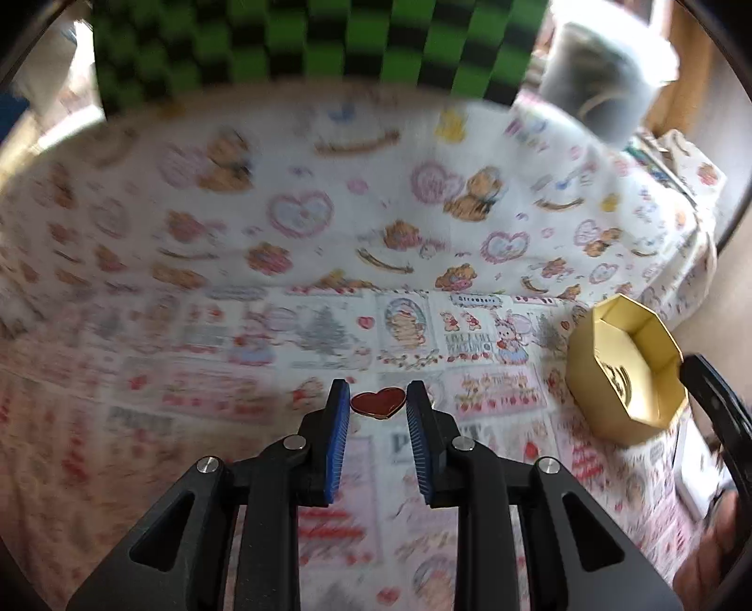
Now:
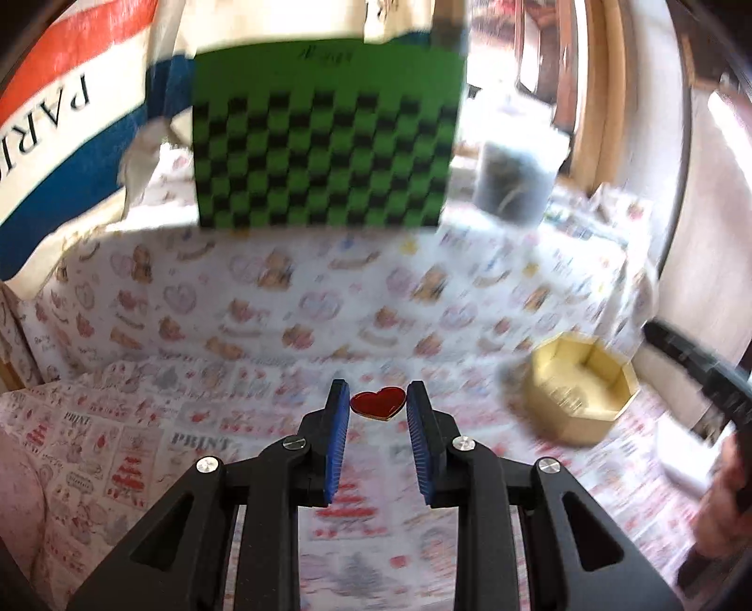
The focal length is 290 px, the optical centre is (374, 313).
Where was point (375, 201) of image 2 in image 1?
[404, 36]
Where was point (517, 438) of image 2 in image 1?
[552, 430]
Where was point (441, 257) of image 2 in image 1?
[499, 155]
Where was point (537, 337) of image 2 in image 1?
[587, 287]
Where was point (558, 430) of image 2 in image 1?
[601, 425]
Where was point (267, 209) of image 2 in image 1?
[192, 60]
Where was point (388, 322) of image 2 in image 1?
[405, 242]
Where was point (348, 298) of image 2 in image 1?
[345, 202]
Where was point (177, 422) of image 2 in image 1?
[117, 389]
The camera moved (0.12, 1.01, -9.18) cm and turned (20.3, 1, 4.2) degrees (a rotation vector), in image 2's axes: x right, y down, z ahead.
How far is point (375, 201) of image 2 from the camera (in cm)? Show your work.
Match in image 1: (404, 36)
Lens distortion: too large to triangulate
Depth by eye ≈ 18.1 cm
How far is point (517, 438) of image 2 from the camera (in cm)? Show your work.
Match in image 1: (552, 430)
Lens distortion: too large to triangulate
Depth by eye ≈ 21.5 cm
